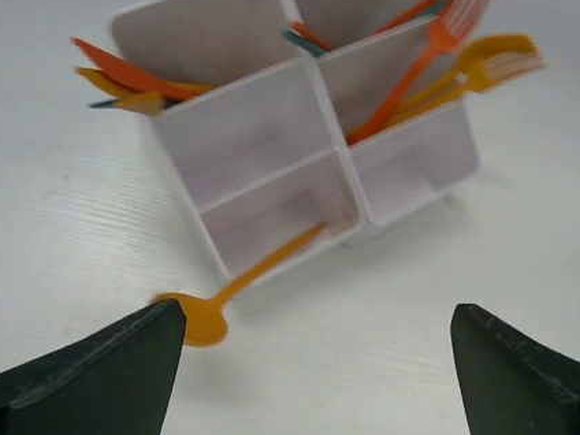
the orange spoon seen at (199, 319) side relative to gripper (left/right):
Left
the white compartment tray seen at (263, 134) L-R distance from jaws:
Left by 5 cm
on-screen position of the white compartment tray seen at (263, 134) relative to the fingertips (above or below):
Above
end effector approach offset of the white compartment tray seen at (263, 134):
22 cm
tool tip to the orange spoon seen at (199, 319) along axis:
6 cm
